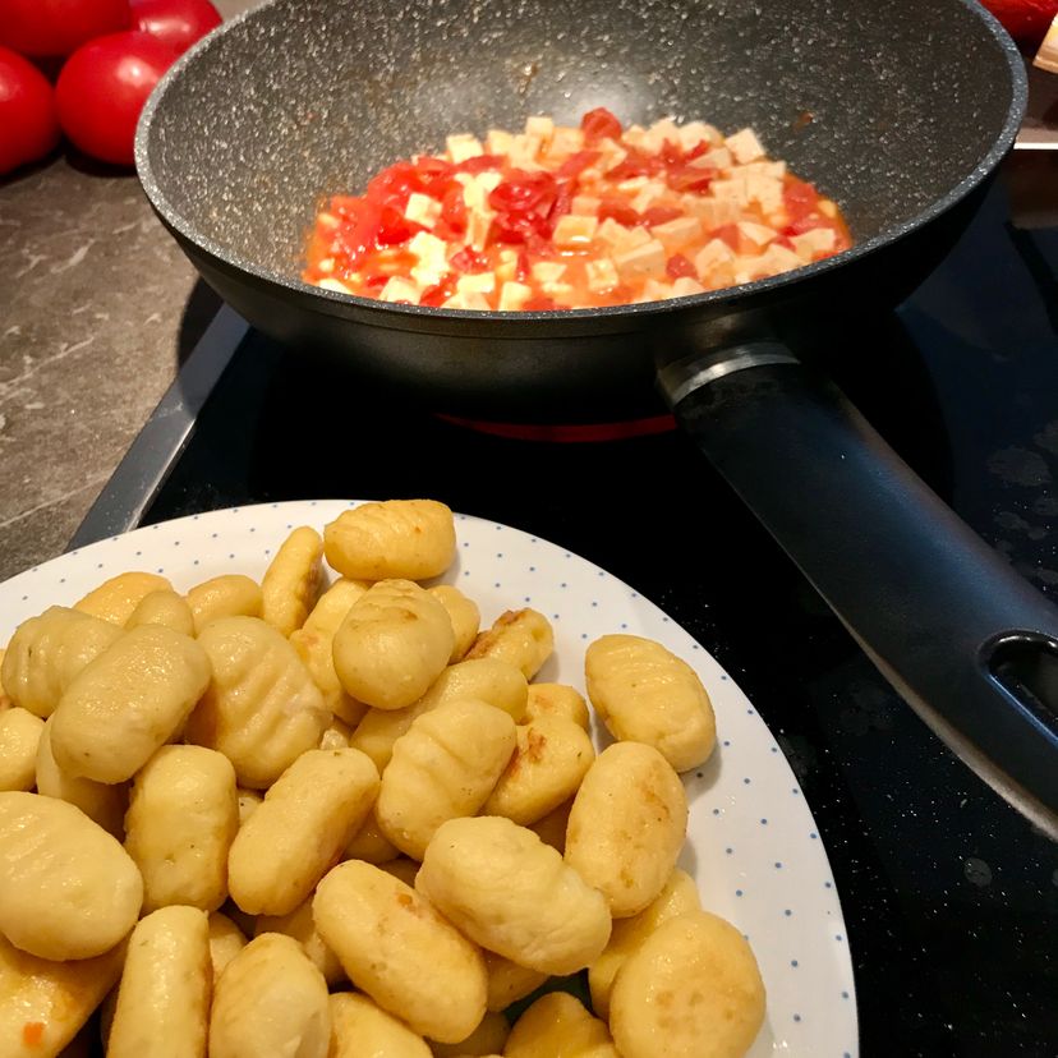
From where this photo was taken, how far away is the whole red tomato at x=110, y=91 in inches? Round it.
26 inches.
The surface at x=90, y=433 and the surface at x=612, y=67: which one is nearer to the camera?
The surface at x=90, y=433.
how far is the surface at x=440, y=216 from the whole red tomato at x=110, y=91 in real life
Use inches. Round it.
7 inches.
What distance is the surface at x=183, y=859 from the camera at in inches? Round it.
15 inches.
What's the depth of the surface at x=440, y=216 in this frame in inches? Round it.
24 inches.
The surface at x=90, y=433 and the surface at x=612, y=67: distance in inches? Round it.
11 inches.
